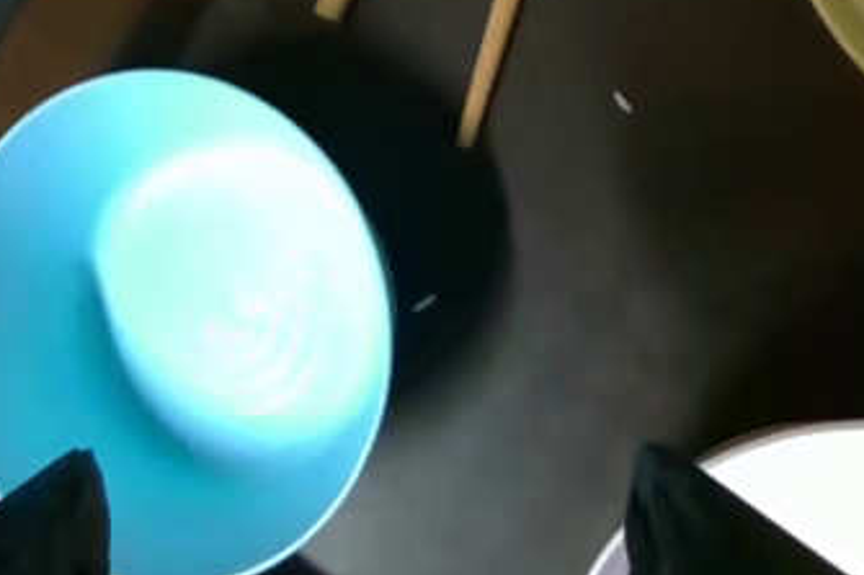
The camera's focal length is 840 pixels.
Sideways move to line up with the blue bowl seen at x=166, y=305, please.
Best guess: 5.4 centimetres to the left.

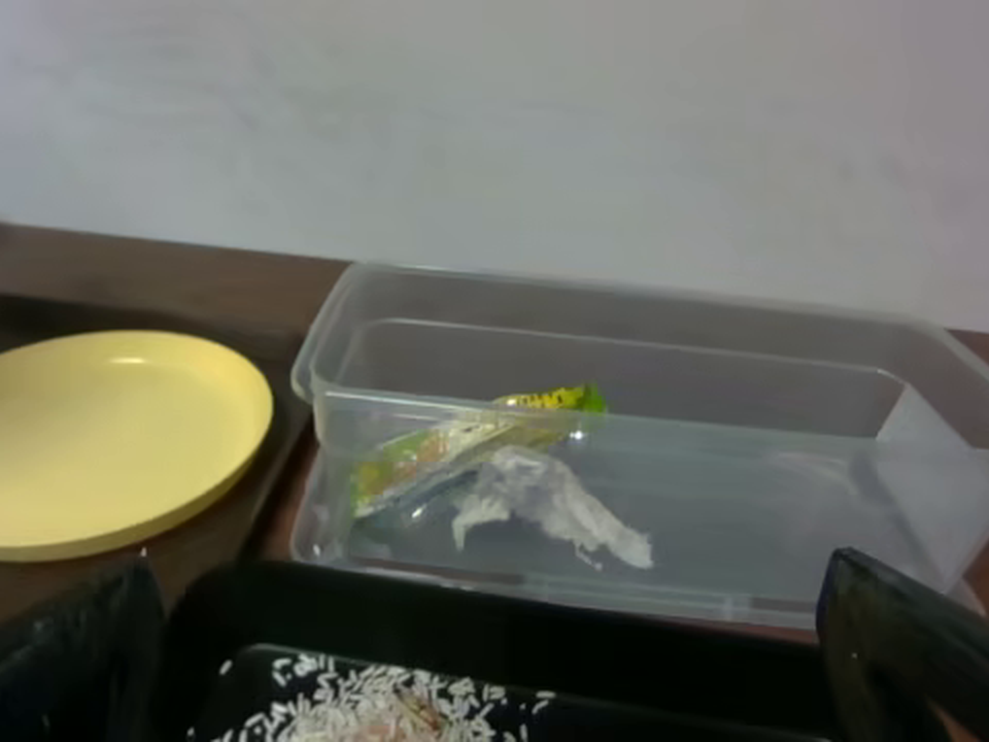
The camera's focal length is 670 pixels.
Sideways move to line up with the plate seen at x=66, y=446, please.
Best guess: 22.0 centimetres to the left.

